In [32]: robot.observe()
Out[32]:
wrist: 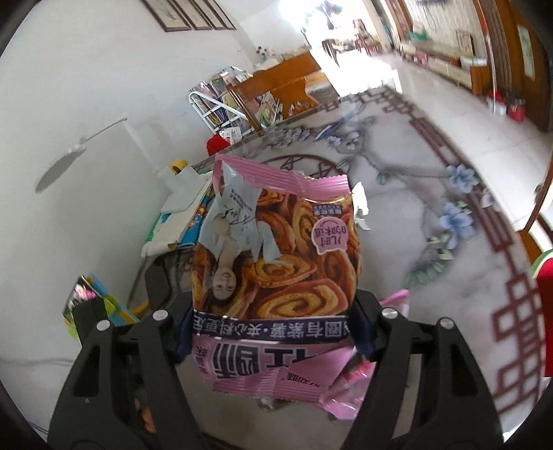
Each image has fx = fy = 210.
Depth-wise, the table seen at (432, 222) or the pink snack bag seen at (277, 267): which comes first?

the pink snack bag

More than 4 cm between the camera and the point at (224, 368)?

yes

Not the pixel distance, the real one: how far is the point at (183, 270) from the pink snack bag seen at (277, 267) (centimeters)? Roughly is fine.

~43 cm

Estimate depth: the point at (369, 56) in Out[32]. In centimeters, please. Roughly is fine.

~313 cm

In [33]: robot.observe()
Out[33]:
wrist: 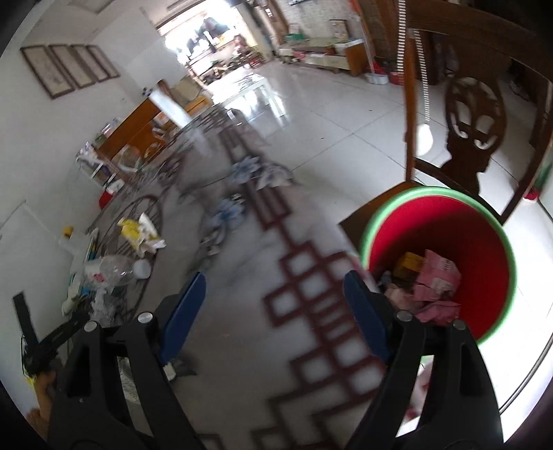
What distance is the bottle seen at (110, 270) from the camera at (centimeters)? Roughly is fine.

~28 cm

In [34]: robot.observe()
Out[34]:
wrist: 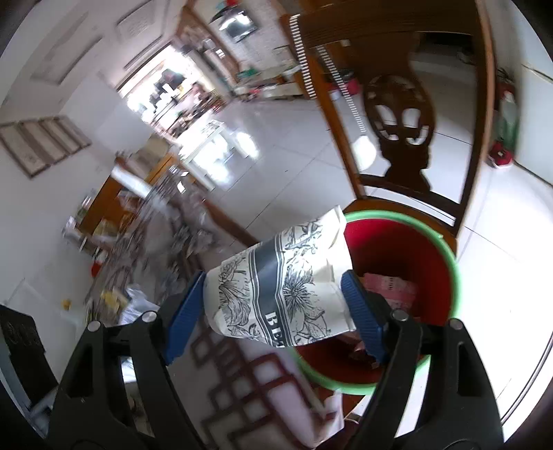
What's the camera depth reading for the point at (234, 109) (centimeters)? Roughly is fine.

~361 cm

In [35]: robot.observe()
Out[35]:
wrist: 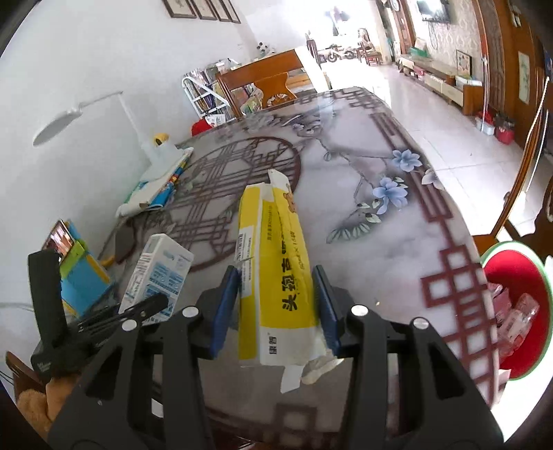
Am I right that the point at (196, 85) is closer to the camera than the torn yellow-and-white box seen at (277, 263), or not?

no

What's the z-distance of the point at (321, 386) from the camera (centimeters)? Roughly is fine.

~15 cm

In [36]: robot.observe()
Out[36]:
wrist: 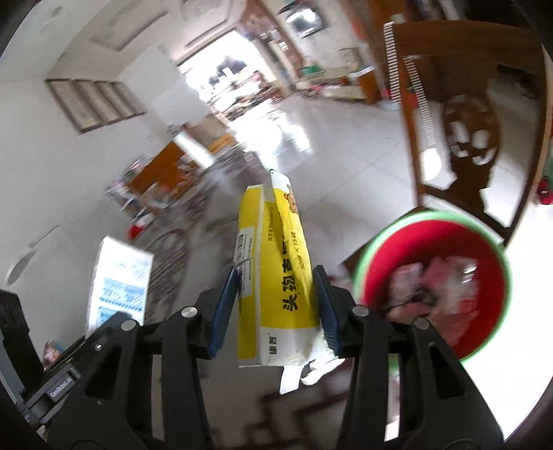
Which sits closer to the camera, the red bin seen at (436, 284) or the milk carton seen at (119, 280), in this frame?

the milk carton

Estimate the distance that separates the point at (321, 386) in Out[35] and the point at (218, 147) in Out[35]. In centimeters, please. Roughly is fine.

~65 cm

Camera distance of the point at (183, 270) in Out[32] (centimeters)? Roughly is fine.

~45 cm

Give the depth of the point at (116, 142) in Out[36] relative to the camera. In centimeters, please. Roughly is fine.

~148 cm

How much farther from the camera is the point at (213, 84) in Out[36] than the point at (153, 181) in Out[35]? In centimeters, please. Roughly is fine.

356 cm

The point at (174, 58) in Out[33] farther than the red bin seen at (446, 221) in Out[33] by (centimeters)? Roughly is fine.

~225 cm

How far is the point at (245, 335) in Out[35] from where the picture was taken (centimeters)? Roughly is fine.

~9 cm

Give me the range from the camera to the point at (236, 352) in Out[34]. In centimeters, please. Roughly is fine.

~19 cm

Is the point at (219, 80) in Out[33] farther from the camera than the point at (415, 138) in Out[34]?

yes

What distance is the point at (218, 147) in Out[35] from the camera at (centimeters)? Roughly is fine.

~63 cm

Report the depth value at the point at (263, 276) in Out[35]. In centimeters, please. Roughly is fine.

~10 cm

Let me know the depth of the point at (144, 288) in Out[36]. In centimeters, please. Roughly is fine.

~16 cm

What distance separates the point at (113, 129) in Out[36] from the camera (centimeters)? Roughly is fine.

~152 cm

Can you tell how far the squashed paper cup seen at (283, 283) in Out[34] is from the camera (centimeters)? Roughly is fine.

~11 cm

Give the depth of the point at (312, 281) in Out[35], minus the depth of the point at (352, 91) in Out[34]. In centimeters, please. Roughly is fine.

-160 cm

